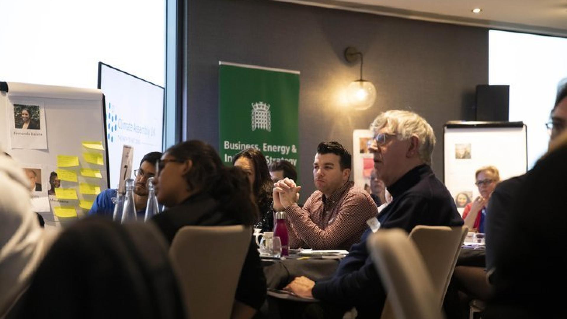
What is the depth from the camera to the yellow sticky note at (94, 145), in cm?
523.8
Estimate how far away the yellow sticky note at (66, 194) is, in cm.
499.6
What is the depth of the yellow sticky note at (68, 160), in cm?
506.6
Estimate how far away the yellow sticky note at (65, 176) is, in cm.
503.5
